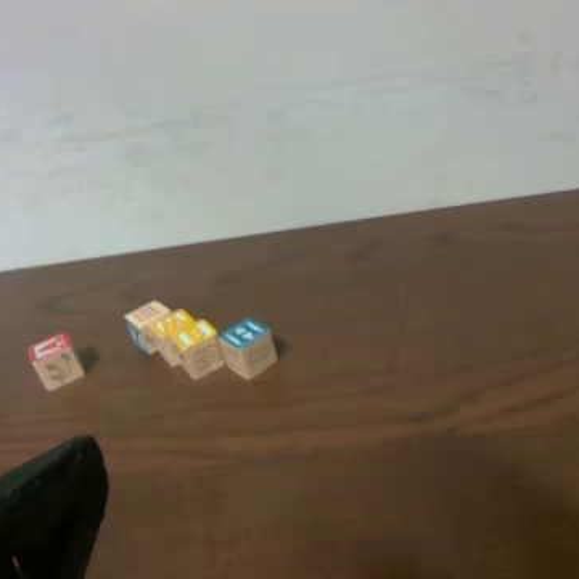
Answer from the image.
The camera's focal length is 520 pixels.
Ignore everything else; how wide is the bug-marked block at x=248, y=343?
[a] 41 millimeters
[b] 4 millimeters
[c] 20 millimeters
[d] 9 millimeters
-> [a] 41 millimeters
